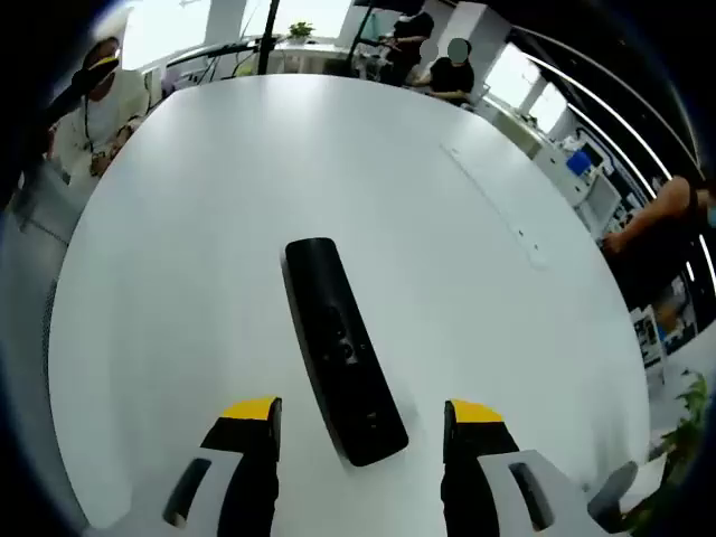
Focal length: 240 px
point [279, 91] distance to camera = 36 cm
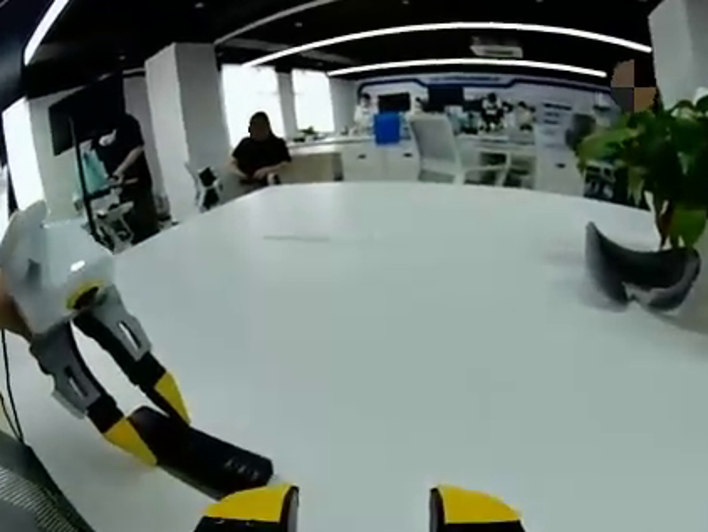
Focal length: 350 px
point [292, 266] distance to camera = 55 cm
